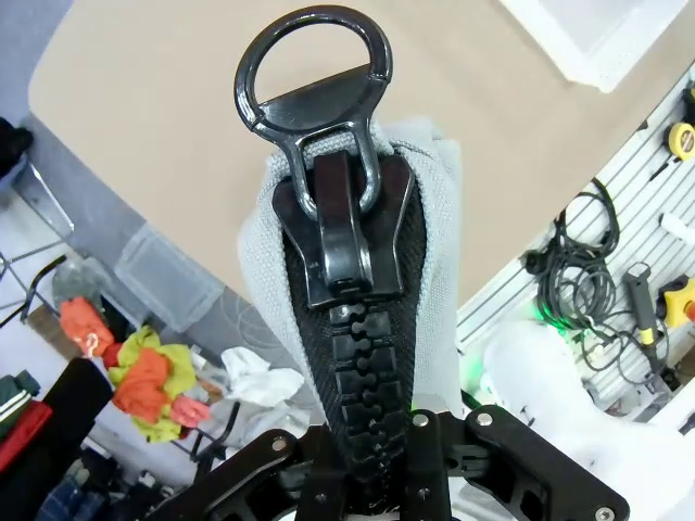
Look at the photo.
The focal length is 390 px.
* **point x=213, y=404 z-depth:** 161.9 cm
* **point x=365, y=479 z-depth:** 8.6 cm
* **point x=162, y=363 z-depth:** 135.0 cm
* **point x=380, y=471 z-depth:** 8.7 cm
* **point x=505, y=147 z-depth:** 38.4 cm
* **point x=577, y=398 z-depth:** 45.8 cm
